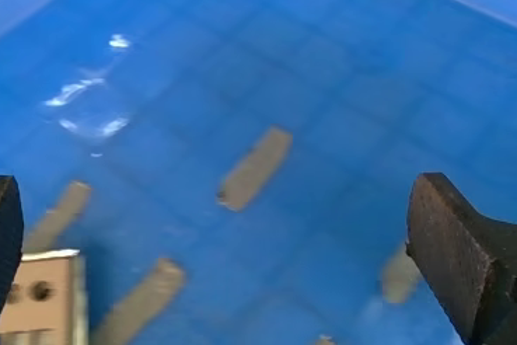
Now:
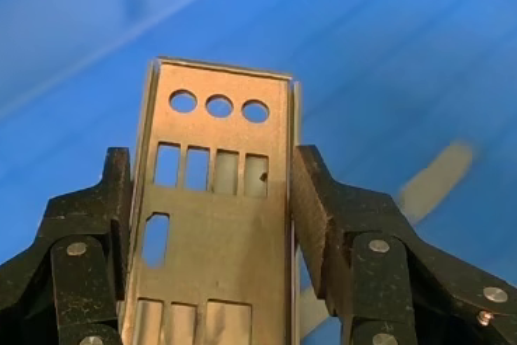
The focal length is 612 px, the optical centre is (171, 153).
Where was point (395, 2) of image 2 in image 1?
[219, 1]
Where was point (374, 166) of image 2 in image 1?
[196, 161]
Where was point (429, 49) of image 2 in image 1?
[250, 43]
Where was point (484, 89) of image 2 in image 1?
[300, 75]
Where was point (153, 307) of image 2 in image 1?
out of view
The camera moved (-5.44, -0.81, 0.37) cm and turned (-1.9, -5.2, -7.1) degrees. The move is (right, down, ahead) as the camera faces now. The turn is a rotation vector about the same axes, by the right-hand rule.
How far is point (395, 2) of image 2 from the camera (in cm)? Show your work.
In image 1: (219, 1)
Lens distortion: small
With the camera's turn undone = (219, 1) rotated by (1.9, 5.2, 7.1) degrees = (296, -12)
Disparity in x = 296 - 395 = -99 px
Pixels from centre = 296 - 171 = 125 px
Depth = (focal length * move right - pixels from centre * move ahead) / disparity = (612 * (-5.44) - 125 * 0.37) / (-99) = (-3329.28 - 46.25) / (-99) = -3375.53 / (-99) = 34.1 cm
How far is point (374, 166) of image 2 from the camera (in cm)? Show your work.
In image 1: (196, 161)
Lens distortion: small
With the camera's turn undone = (196, 161) rotated by (1.9, 5.2, 7.1) degrees = (252, 147)
Disparity in x = 252 - 374 = -122 px
Pixels from centre = 252 - 171 = 81 px
Depth = (focal length * move right - pixels from centre * move ahead) / disparity = (612 * (-5.44) - 81 * 0.37) / (-122) = (-3329.28 - 29.97) / (-122) = -3359.25 / (-122) = 27.5 cm
